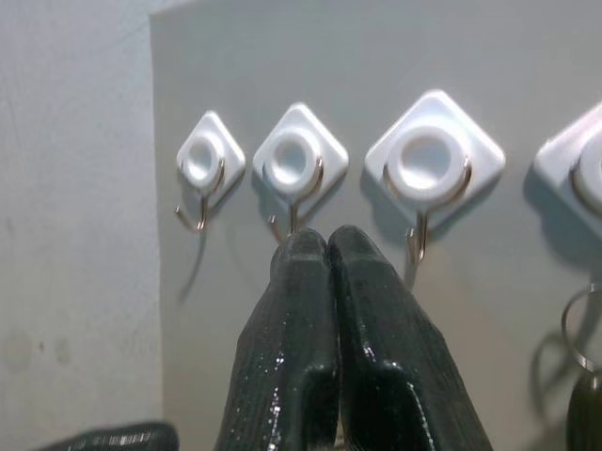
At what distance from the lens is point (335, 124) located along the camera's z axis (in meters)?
0.147

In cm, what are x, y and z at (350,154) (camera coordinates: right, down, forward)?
(1.9, -2.5, 14.5)

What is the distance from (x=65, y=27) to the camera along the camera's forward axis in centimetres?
25.7

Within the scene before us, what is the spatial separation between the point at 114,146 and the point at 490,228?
0.222 meters

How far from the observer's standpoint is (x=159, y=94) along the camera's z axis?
207 mm

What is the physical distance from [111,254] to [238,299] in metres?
0.118

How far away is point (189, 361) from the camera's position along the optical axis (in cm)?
21.6

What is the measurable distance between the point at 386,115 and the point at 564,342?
9.2 centimetres

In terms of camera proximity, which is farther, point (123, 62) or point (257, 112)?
point (123, 62)

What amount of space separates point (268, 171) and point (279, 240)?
0.031 meters

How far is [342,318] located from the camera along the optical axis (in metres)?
0.064

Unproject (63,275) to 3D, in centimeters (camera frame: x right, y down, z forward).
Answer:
(-18.8, 4.4, 29.5)

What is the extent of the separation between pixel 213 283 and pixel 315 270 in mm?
136

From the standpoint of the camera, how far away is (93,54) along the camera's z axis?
0.241 meters

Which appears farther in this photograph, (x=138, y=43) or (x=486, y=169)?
(x=138, y=43)

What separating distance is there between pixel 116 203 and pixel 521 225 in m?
0.230

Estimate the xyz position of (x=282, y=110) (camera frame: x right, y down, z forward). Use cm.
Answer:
(-0.8, -4.7, 16.1)

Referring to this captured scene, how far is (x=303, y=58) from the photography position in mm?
152

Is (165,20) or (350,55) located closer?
(350,55)

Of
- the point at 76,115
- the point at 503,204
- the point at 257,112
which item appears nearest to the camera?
the point at 503,204

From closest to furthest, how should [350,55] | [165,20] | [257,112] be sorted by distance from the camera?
[350,55], [257,112], [165,20]

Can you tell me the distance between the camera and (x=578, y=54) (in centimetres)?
10.4

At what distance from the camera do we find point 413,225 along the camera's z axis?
13.3 cm
